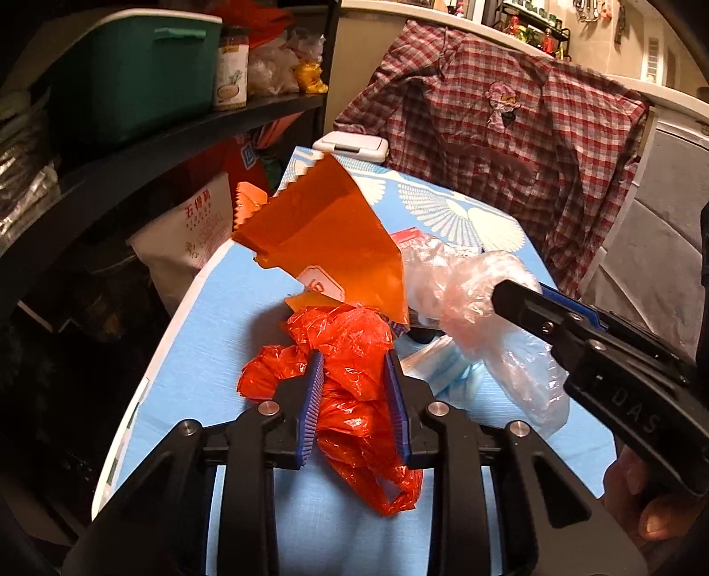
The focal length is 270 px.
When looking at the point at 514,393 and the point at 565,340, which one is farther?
the point at 514,393

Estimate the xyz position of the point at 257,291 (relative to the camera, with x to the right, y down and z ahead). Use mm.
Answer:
(-97, 3, 259)

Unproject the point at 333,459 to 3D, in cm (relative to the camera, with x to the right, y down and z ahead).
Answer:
(-1.1, 8.7, 12.0)

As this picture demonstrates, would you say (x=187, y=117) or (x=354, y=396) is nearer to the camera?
(x=354, y=396)

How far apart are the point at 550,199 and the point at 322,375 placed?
2.476ft

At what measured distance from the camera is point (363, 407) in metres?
0.119

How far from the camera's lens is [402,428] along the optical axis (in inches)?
2.79

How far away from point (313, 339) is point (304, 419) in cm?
6.1

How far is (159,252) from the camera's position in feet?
1.008

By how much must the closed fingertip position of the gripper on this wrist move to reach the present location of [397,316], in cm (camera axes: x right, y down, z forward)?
(2.4, -2.0, 1.9)

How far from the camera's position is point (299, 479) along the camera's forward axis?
0.475 ft

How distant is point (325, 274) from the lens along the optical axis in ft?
0.450

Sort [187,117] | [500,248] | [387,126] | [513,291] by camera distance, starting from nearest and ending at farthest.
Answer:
[513,291], [187,117], [500,248], [387,126]

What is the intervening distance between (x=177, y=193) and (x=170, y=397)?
1.102 feet

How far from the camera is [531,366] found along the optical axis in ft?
0.428

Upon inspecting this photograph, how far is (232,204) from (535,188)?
2.474ft

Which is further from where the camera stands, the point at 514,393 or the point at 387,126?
the point at 387,126

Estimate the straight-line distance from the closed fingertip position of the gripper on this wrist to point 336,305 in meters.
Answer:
0.033

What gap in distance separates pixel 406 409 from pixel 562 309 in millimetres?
79

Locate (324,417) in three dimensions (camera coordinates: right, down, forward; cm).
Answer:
(-1.4, 5.9, 11.6)

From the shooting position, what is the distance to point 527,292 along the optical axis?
108 millimetres

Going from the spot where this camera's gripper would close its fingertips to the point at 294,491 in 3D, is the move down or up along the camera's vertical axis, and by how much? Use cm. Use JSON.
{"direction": "down", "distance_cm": 9.7}

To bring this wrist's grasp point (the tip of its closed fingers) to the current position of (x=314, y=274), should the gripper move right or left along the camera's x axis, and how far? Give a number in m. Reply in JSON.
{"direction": "left", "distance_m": 0.020}

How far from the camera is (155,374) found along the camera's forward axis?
6.88 inches

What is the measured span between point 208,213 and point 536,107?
0.813m

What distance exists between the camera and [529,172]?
0.580m

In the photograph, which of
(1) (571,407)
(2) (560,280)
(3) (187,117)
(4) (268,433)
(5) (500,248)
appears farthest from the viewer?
(2) (560,280)
